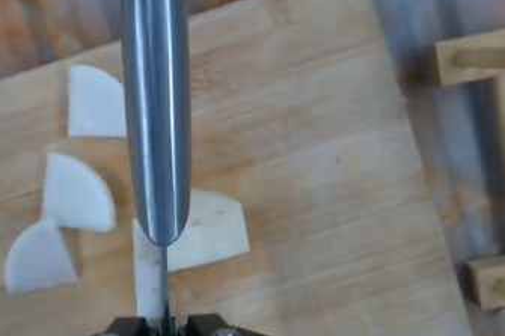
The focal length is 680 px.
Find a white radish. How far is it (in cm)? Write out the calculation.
Position in the image: (198, 232)
Opposite edges: (195, 188), (210, 262)
Span in pixels = √((210 - 195)² + (262 - 188)²) = 76 px
True span ≈ 3.7 cm
Distance from the camera = focal length · true span / span in pixels = 680 · 3.7 / 76 = 33.1 cm
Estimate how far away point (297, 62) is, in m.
0.331
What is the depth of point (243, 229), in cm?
31.9
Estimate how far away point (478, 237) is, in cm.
35.2
